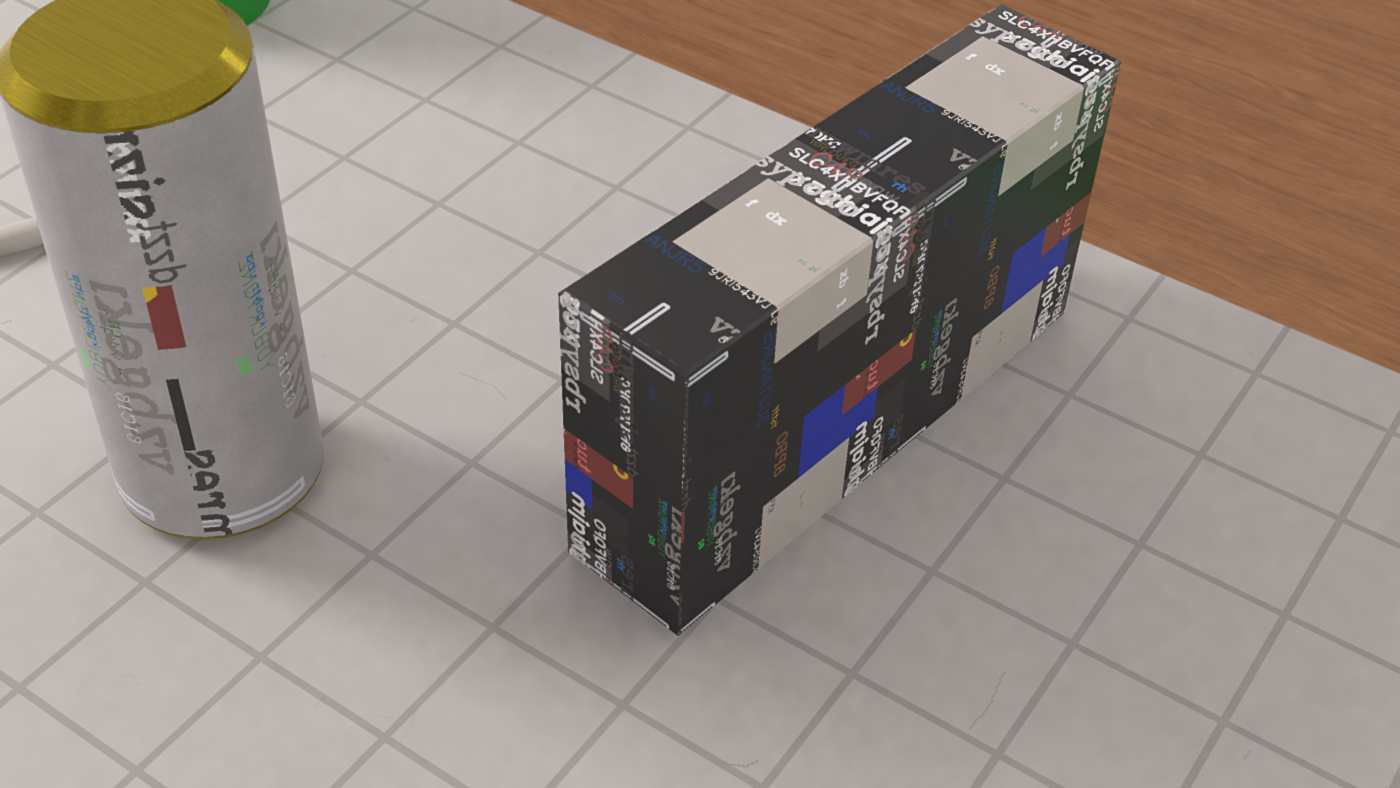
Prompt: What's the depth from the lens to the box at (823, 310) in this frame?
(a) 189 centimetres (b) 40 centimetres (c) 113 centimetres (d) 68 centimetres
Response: b

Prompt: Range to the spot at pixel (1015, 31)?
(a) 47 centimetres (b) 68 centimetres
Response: a

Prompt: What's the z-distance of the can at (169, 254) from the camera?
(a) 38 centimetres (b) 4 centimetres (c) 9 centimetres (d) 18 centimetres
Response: a

